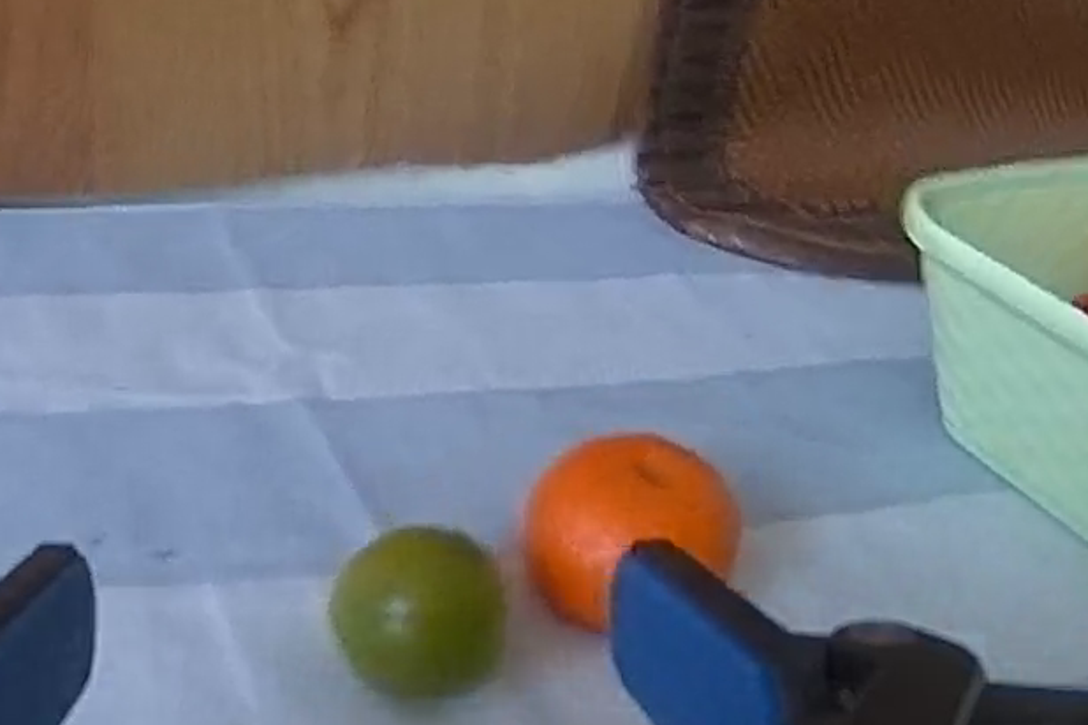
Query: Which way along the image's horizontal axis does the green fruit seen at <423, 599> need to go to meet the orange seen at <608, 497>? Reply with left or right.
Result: Right
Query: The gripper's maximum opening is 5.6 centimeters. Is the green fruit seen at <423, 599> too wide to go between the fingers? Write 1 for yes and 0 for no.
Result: 0
